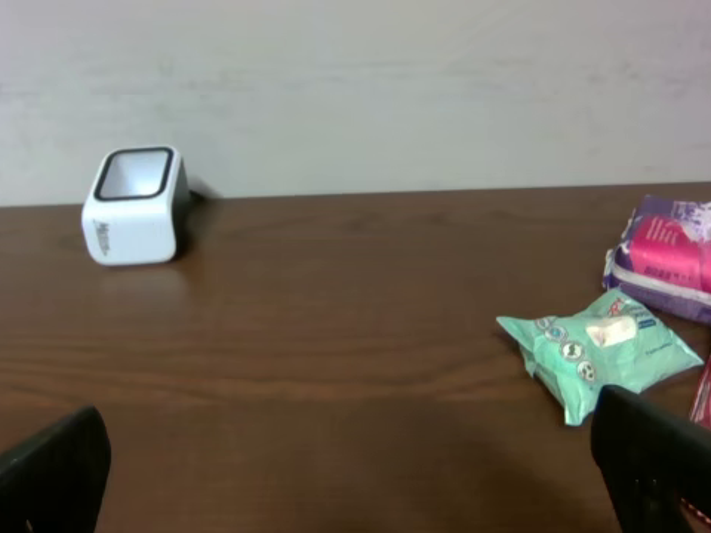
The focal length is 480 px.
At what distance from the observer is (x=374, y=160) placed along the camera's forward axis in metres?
0.589

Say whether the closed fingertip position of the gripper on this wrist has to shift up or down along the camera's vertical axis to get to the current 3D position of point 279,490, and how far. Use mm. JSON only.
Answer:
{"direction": "down", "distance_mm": 91}

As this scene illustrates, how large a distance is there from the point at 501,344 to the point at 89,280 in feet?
1.263

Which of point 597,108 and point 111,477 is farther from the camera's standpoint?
point 597,108

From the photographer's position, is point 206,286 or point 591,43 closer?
point 206,286

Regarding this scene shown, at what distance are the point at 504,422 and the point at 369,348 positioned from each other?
0.362 ft

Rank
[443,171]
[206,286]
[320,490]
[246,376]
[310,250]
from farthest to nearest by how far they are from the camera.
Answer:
[443,171] > [310,250] > [206,286] > [246,376] > [320,490]

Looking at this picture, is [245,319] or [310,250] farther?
[310,250]

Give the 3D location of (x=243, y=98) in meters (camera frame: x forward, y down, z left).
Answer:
(0.547, -0.194, 0.129)

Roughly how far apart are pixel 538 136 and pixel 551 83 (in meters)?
0.061

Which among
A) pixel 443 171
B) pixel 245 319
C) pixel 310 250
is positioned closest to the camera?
pixel 245 319

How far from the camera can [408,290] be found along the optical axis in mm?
433

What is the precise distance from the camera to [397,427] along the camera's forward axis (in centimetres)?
30.5

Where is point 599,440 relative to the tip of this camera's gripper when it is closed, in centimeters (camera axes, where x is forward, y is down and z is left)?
(0.1, 0.0, -5.2)

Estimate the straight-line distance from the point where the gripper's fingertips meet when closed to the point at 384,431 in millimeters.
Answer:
219

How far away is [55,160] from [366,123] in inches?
15.32

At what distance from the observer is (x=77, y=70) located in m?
0.526

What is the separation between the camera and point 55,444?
7.8cm

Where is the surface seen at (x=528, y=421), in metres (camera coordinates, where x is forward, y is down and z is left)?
(0.307, 0.098, -0.109)

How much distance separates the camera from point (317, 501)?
0.262 meters

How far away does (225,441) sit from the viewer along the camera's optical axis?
0.974 ft

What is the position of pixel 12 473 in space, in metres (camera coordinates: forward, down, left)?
(0.068, 0.030, 0.050)

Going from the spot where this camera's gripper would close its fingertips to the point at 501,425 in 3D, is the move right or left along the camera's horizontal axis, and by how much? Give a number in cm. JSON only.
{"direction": "right", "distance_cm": 9.5}

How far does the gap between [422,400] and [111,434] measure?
20.4 cm

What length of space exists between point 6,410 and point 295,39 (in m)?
0.433

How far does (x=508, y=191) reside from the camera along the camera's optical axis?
616 millimetres

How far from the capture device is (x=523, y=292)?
42.7 cm
